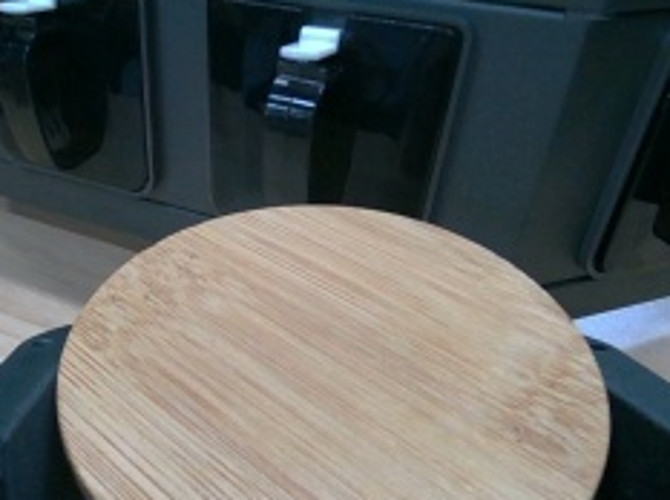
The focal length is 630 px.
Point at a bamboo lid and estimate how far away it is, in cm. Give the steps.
Pixel: (335, 409)
Edges: (61, 416), (605, 416)
Size in the image = 605 - 61 = 544 px
Real size ≈ 5.3 cm
Depth = focal length · real size / size in the image = 630 · 5.3 / 544 = 6.1 cm
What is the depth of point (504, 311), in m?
0.070
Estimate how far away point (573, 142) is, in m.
0.183
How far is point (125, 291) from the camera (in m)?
0.074
